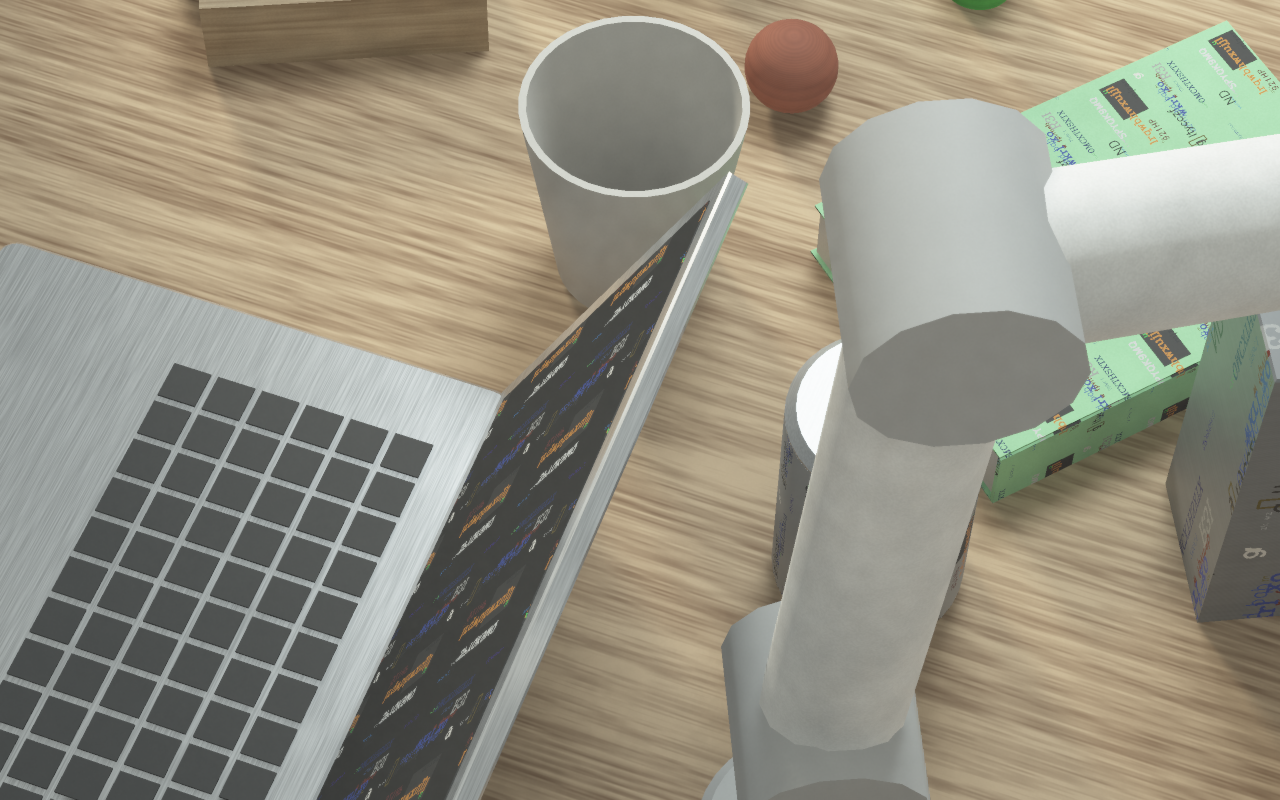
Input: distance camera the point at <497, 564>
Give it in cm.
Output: About 106.1 centimeters
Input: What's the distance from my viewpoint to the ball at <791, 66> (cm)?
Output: About 129.8 centimeters
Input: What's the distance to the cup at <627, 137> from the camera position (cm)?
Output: About 127.4 centimeters
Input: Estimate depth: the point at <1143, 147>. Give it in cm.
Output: About 128.1 centimeters
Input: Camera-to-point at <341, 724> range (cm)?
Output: About 115.3 centimeters
